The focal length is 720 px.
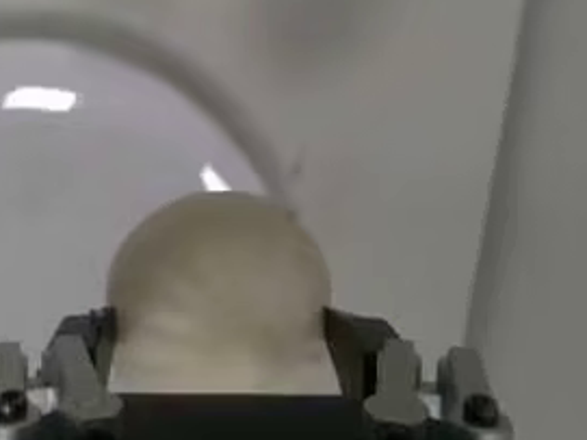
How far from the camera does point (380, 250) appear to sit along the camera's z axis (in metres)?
0.470

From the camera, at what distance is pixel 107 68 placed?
1.259 ft

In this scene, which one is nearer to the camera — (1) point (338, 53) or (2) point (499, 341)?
(1) point (338, 53)

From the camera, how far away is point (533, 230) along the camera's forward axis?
0.507 meters

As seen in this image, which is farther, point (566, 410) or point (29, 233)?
point (566, 410)

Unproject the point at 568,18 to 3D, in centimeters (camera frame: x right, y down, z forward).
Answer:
(18.1, -13.5, 49.9)

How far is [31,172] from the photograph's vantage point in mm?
380

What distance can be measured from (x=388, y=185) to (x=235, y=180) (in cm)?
10.4

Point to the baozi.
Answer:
(217, 293)

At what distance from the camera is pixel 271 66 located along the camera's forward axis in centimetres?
42.7

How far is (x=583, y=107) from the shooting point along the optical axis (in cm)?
49.4

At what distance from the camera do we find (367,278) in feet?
1.538

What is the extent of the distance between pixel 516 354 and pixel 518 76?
0.598 feet

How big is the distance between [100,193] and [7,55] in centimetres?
9.2

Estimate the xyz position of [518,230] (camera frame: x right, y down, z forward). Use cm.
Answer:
(14.7, 0.6, 50.7)

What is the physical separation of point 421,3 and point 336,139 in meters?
0.102

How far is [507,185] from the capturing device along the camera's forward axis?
500 millimetres

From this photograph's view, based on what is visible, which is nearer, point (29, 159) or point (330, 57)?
point (29, 159)
